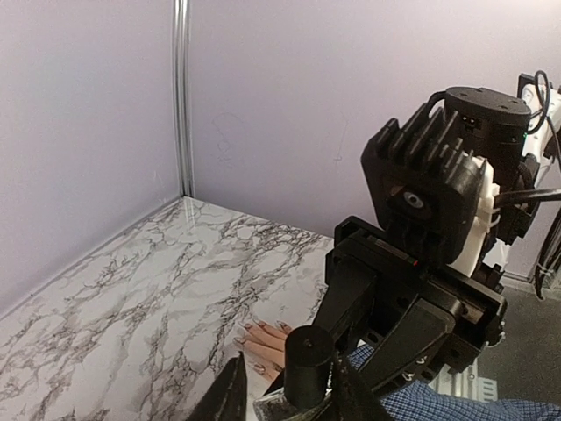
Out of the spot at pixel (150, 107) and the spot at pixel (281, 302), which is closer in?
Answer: the spot at pixel (281, 302)
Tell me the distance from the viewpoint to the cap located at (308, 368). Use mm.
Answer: 78 millimeters
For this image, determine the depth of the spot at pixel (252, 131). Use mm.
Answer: 723 millimeters
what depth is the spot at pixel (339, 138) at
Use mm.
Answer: 640 millimeters
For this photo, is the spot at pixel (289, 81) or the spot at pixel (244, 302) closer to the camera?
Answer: the spot at pixel (244, 302)
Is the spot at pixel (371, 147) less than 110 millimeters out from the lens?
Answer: yep
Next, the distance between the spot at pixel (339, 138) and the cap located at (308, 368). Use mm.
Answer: 614 millimeters
